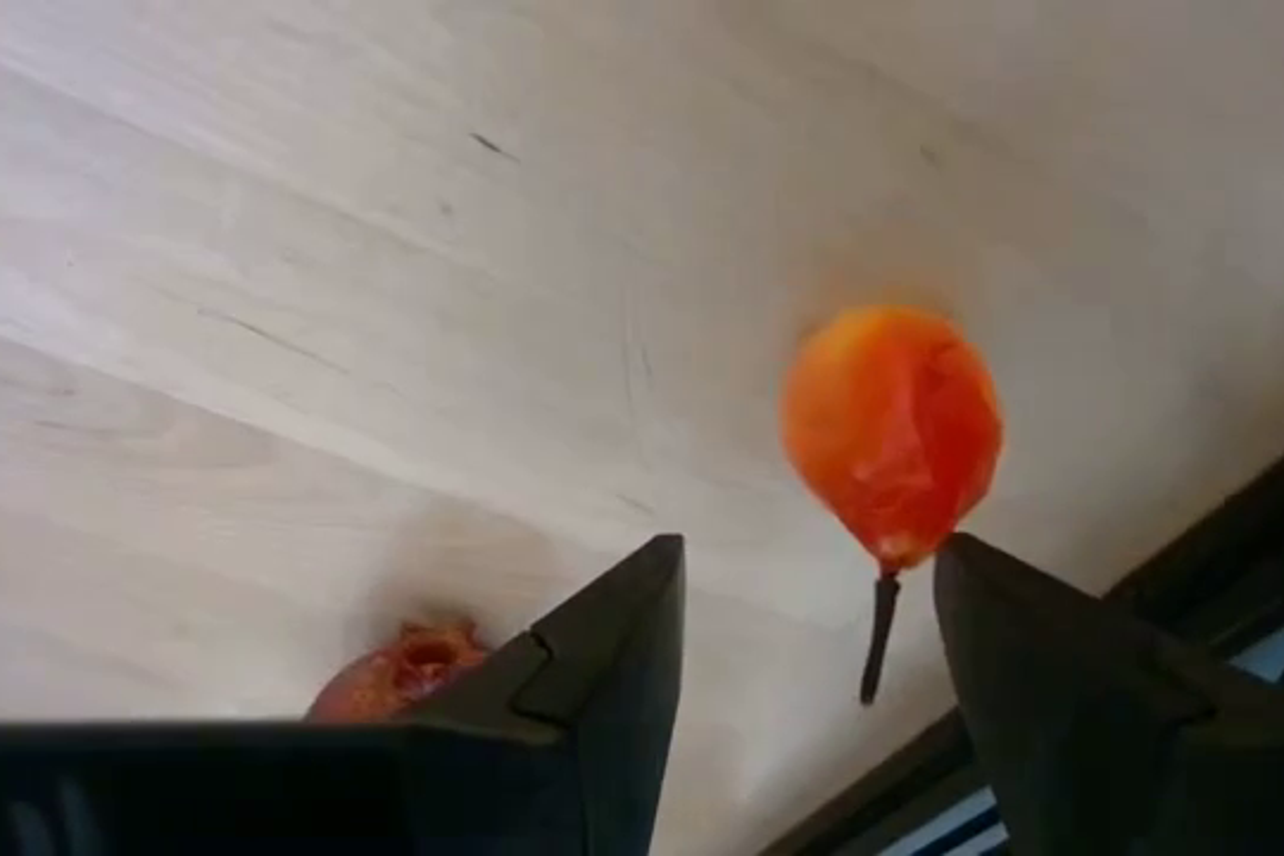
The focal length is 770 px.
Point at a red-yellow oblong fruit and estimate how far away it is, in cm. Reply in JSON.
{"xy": [890, 407], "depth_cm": 9.4}
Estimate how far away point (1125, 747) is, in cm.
6.3
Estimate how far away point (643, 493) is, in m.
0.13
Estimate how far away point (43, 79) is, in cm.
9.6
